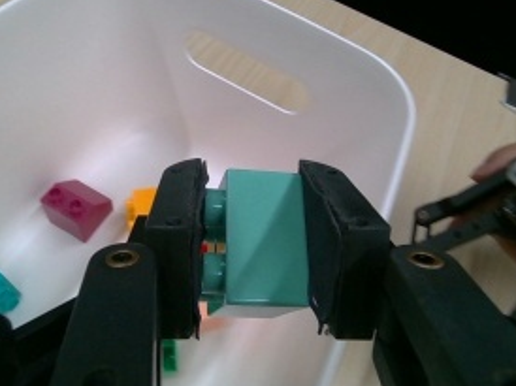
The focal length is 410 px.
Measure the width of the studded red block from the image.
Answer: That'd be about 1.6 inches.
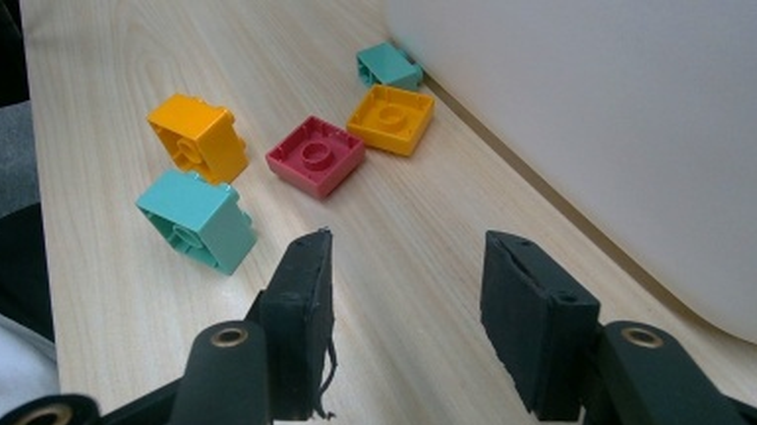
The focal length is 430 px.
Measure the width of the small teal brick seen at column 193, row 213 from the image.
Answer: That'd be about 1.7 inches.
